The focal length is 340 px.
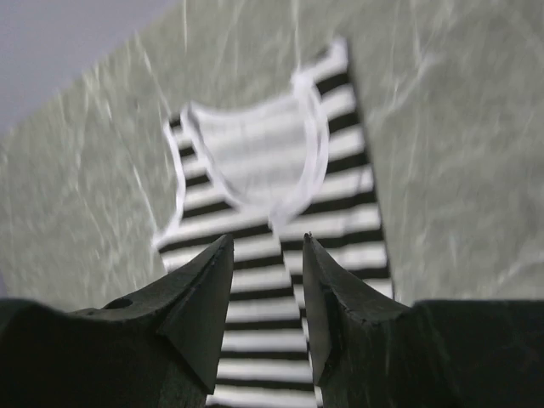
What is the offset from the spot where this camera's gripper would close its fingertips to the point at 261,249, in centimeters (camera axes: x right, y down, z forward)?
(-1.5, 3.7, 24.6)

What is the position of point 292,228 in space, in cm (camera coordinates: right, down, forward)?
(1.6, 2.9, 37.4)

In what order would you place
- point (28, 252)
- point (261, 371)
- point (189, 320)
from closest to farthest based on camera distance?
point (189, 320) → point (261, 371) → point (28, 252)

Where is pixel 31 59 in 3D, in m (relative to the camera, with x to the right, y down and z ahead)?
(-0.336, -0.194, 0.448)

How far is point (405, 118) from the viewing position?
0.31 metres

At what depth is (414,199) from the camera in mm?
314

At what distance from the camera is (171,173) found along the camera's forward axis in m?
0.45

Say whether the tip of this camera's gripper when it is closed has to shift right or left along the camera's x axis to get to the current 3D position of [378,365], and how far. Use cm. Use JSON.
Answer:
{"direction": "right", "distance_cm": 1.9}

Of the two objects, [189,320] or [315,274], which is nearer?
[189,320]

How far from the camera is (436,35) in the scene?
0.951 feet

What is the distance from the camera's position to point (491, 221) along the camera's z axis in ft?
0.94

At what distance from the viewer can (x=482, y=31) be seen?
0.28 meters

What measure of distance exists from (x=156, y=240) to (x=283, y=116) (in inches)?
10.03

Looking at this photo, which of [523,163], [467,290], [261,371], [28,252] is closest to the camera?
[523,163]

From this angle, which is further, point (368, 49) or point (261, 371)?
point (261, 371)

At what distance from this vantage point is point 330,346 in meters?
0.07

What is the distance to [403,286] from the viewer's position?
1.075 feet

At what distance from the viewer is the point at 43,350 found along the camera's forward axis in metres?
0.04

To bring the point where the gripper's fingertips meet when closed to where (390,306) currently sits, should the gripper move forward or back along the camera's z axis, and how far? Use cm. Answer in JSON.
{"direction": "back", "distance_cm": 7.4}

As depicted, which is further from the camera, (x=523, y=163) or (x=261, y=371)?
(x=261, y=371)

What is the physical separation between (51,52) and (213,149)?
0.27 metres

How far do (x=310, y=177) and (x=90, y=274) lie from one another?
1.393 feet

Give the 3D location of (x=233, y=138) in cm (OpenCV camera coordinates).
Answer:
(-5.4, -7.5, 39.5)

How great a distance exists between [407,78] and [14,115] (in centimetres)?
64.2

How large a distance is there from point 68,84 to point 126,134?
0.15 metres

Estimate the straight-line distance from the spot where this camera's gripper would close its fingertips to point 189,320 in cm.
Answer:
7.1

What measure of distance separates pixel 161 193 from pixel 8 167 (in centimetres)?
39.4
